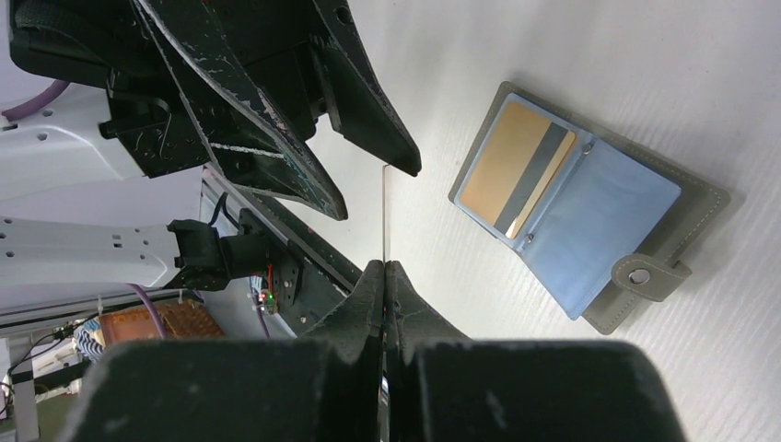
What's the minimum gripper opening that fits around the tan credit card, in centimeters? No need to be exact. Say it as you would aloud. Six centimetres
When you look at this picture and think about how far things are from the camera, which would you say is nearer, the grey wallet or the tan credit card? The grey wallet
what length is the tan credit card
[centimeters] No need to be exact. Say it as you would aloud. Eight centimetres
